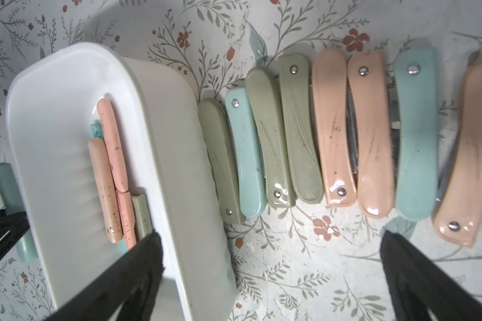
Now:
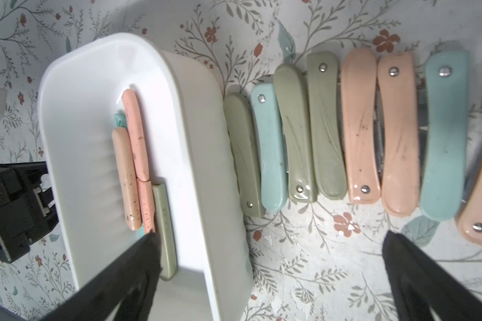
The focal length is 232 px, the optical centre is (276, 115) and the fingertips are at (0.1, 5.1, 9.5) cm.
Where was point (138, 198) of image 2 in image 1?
[118, 210]
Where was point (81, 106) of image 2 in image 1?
[54, 118]
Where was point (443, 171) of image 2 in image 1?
[416, 170]
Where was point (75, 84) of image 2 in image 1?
[46, 95]
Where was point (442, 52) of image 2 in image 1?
[410, 49]
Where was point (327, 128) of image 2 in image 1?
[300, 131]
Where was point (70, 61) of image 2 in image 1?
[36, 73]
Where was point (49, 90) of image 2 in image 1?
[16, 102]
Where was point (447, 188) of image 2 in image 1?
[421, 188]
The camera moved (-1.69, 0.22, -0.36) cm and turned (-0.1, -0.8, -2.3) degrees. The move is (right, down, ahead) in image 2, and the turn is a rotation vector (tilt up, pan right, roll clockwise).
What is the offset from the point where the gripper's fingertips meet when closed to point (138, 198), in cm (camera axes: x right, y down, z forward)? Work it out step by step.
Same point in image 1: (118, 210)
Lens distortion: small
Without the rotation = (118, 210) rotated by (0.1, 0.8, 2.3) degrees = (119, 202)
Shift in x = 119 − 138 = -19 px
Pixels from centre = 119 − 276 = -157 px
Depth = (focal length × move right − pixels from centre × move ahead) / shift = (232 × (-1.69) − (-157) × (-0.36)) / (-19) = (-392.08 − 56.52) / (-19) = -448.6 / (-19) = 23.6 cm
Right of the camera ≈ -14.1 cm
Down from the camera ≈ 8.0 cm
From the fingertips = (right, down, depth) − fingertips = (-14.1, 8.0, 23.6) − (0.1, 5.1, 9.5) = (-14.2, 2.9, 14.1) cm
Would the fingertips close on that exact spot? no
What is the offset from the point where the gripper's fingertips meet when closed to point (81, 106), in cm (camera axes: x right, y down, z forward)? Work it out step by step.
Same point in image 1: (54, 118)
Lens distortion: small
Without the rotation = (54, 118) rotated by (0.1, 0.8, 2.3) degrees = (60, 109)
Shift in x = 60 − 81 = -21 px
Pixels from centre = 60 − 276 = -216 px
Depth = (focal length × move right − pixels from centre × move ahead) / shift = (232 × (-1.69) − (-216) × (-0.36)) / (-21) = (-392.08 − 77.76) / (-21) = -469.84 / (-21) = 22.4 cm
Right of the camera = (x − centre x) × depth / focal length = (81 − 276) × 22.4 / 232 = -18.8 cm
Down from the camera = (y − centre y) × depth / focal length = (106 − 115) × 22.4 / 232 = -0.9 cm
From the fingertips = (right, down, depth) − fingertips = (-18.8, -0.9, 22.4) − (0.1, 5.1, 9.5) = (-18.9, -6.0, 12.9) cm
Would the fingertips close on that exact spot? no
